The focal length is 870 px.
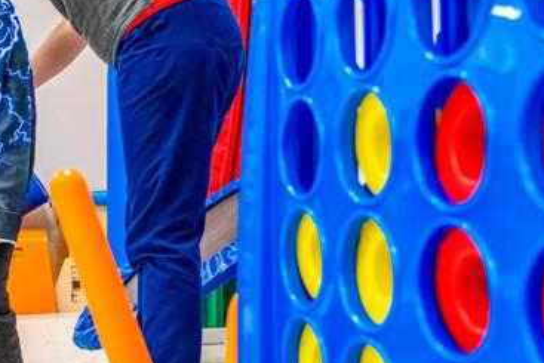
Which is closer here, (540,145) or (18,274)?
(540,145)

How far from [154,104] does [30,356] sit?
4.30 feet

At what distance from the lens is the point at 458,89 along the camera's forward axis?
385 mm

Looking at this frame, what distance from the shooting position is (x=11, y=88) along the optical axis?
132 centimetres

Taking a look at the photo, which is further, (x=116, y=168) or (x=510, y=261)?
(x=116, y=168)

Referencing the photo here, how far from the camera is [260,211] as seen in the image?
1.69ft

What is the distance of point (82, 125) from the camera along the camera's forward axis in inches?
150

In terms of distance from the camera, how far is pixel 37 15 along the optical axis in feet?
12.2

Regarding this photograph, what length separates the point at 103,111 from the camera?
12.6ft

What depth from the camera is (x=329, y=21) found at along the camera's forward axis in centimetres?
45

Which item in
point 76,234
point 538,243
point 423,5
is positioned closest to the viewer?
point 538,243

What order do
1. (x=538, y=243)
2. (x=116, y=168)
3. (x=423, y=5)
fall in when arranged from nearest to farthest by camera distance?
(x=538, y=243) → (x=423, y=5) → (x=116, y=168)

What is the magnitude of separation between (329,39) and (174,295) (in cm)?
82

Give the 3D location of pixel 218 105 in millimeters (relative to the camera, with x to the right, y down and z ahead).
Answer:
(-80, -112, 1288)

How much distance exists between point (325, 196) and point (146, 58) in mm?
826

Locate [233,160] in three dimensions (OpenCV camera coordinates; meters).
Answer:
(-0.13, -0.07, 2.82)

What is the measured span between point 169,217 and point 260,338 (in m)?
0.73

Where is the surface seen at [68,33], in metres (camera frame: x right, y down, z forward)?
(-0.39, -0.28, 1.61)

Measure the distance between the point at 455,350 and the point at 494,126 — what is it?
0.10 m

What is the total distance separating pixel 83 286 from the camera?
564mm

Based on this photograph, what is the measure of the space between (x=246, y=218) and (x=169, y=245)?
72cm

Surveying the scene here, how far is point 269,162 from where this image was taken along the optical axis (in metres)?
0.52
